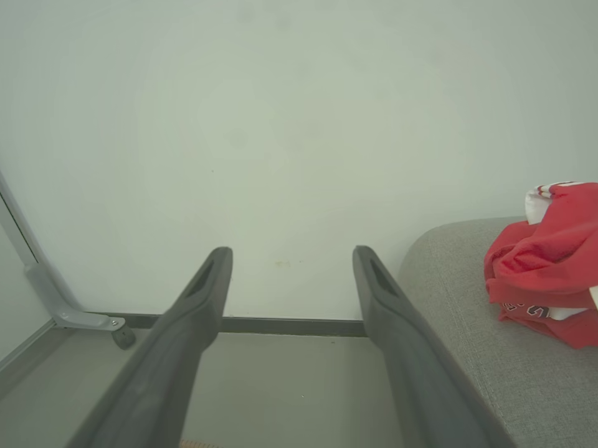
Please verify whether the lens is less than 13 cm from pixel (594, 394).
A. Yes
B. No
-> B
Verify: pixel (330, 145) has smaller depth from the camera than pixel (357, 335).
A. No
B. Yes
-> B
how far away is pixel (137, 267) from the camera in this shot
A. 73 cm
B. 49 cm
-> A
